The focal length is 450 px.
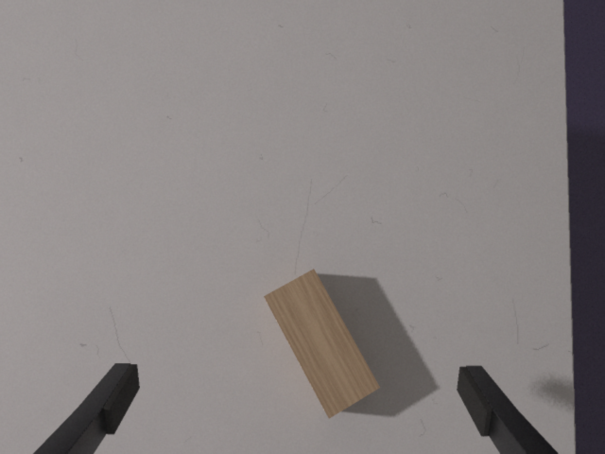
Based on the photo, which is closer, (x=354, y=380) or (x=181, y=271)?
(x=354, y=380)

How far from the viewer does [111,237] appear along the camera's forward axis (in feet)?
0.912

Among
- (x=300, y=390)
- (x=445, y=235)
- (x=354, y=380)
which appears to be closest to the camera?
(x=354, y=380)

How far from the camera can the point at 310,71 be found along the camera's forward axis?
0.309 meters

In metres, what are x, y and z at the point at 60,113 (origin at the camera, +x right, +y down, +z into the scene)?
(-0.157, -0.074, 0.292)

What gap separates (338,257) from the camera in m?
0.284

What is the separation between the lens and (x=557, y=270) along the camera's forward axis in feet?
0.958

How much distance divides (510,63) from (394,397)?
0.242 meters

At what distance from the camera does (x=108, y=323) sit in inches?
10.54

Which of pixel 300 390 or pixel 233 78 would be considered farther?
pixel 233 78

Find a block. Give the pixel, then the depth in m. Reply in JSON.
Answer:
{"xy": [321, 343], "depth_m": 0.250}

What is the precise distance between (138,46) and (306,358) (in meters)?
0.232

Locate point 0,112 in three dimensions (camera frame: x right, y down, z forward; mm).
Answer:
(-194, -74, 290)

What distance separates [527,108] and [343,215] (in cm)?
15.2

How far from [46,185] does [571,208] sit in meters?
1.241

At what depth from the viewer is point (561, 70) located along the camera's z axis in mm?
322

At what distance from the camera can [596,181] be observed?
1196 millimetres

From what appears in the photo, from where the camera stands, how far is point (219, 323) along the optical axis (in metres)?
0.272
